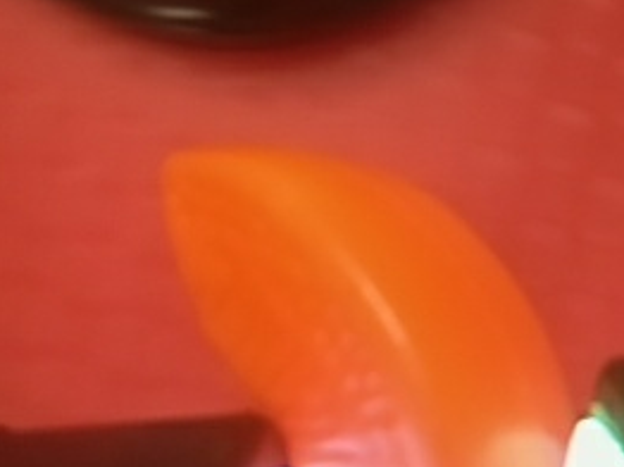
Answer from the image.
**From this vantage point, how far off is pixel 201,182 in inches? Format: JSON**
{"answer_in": 4.0}

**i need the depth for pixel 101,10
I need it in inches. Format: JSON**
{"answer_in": 4.1}

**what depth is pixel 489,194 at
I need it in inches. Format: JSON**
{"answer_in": 4.1}

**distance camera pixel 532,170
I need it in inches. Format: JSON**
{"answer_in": 4.1}

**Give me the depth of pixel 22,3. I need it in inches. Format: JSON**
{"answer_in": 4.2}

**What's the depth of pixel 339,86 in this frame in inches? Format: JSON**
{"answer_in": 4.1}

